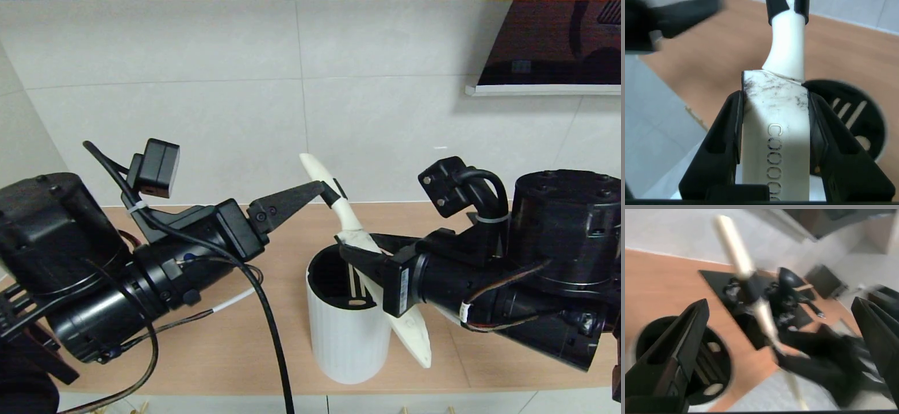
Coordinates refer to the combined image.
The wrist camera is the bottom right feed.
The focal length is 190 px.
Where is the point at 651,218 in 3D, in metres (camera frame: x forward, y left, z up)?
(0.590, 0.336, 0.284)

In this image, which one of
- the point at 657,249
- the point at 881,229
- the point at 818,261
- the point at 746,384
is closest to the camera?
the point at 746,384

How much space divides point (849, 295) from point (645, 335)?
2033mm

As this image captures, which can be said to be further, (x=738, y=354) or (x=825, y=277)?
(x=825, y=277)

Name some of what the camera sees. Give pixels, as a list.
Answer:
- utensil (750, 281)

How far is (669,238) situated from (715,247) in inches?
7.35

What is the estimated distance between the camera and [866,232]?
1.73m

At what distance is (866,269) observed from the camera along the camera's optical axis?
1.87m

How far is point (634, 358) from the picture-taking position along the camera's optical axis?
21.1 centimetres

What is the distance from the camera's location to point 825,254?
1620 millimetres

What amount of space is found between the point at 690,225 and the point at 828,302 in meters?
1.36

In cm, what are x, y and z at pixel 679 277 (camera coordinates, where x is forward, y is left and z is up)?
(68.1, 28.9, 11.9)

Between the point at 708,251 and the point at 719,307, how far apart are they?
0.906ft

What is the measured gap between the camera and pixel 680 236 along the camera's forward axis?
69.8 centimetres

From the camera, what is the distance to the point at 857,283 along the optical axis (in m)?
1.93

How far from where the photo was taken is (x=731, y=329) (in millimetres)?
679

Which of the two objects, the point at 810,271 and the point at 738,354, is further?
the point at 810,271

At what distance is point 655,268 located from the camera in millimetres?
632
